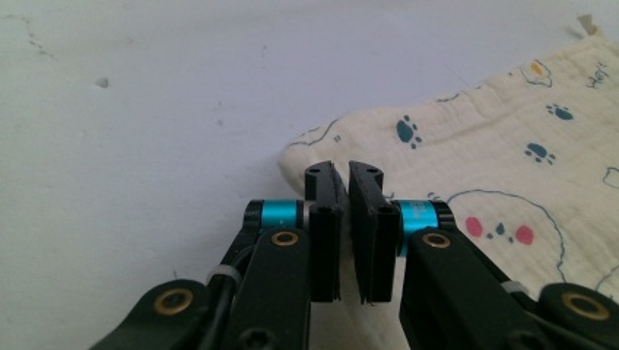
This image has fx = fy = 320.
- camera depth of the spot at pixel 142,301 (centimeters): 5.5
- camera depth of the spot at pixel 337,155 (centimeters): 13.6
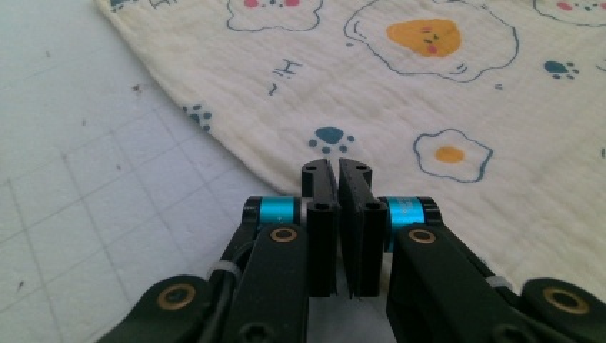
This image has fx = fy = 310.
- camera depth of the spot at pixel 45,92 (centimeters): 14.6
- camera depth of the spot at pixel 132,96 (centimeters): 14.5
